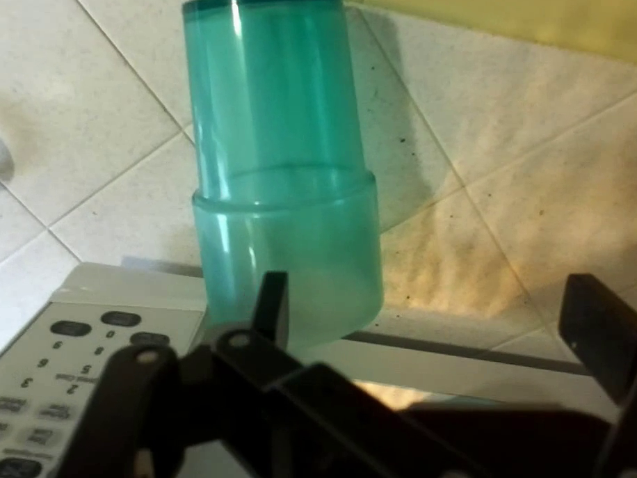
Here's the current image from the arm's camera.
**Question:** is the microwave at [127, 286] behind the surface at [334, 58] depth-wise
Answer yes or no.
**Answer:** Yes.

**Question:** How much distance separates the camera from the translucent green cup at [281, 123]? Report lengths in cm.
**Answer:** 20.0

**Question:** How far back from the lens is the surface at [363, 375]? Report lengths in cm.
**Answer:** 28.2

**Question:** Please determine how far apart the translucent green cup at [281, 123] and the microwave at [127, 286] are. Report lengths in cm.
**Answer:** 13.7

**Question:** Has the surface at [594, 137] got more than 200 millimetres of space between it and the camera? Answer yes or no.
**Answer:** Yes.

